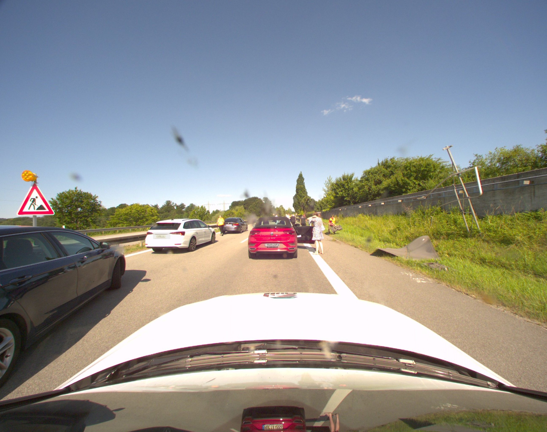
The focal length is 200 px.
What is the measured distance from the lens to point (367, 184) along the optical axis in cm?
2113

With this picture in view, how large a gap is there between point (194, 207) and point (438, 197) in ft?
232

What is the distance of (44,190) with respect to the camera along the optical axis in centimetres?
691

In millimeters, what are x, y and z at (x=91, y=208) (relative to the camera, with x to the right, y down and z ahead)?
(-29622, -968, 32531)

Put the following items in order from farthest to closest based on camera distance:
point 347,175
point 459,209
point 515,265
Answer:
point 347,175, point 459,209, point 515,265

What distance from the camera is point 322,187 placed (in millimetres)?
43722

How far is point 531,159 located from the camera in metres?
8.00

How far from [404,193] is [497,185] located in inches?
307

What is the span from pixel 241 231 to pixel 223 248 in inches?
356

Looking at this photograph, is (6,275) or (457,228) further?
(457,228)

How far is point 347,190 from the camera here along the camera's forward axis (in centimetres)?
3034

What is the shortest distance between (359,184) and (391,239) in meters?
11.9

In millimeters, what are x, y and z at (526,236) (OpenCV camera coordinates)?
(7435, 654, 6098)

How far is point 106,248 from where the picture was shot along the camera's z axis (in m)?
3.78

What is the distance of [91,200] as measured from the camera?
3143 centimetres

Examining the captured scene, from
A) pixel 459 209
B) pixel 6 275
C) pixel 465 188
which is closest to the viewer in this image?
pixel 6 275

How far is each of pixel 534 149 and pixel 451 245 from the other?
500cm

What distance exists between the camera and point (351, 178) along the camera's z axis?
29391 millimetres

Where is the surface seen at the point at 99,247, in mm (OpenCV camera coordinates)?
(-3348, 605, 3855)

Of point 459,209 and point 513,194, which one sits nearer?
point 513,194

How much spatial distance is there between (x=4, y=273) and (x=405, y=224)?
13.9 m

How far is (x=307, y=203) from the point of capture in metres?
55.5

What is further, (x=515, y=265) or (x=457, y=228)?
(x=457, y=228)
